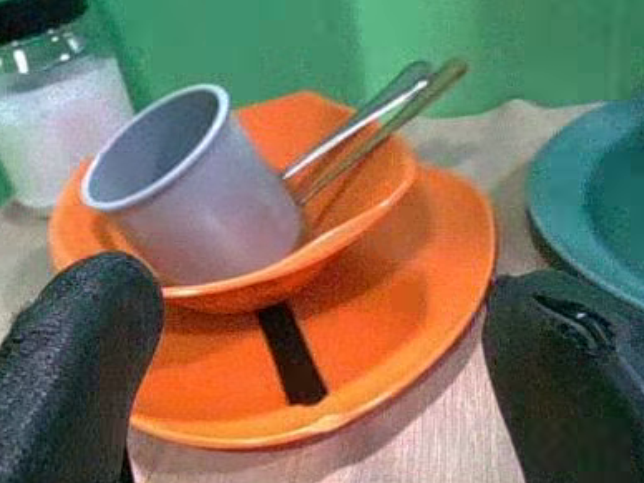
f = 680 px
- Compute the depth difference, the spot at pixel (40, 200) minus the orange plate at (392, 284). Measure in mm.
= 135
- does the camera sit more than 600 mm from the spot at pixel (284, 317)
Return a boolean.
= False
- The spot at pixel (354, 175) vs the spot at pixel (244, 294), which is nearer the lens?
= spot at pixel (244, 294)
